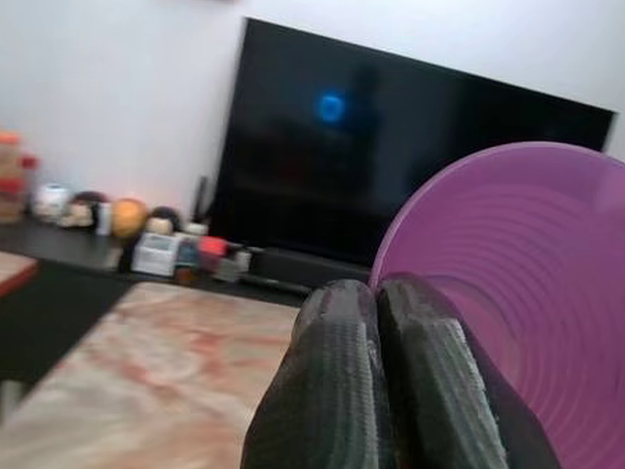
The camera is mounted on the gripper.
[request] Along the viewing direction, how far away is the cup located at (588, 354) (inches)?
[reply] Around 5.6 inches.
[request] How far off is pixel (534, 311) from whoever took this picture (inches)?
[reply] Estimated at 6.0 inches.
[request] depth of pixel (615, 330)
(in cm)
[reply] It's 13.7 centimetres away.
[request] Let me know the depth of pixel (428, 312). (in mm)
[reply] 77 millimetres, roughly.
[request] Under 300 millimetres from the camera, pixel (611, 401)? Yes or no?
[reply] Yes.
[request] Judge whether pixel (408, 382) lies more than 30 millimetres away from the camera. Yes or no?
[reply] Yes.
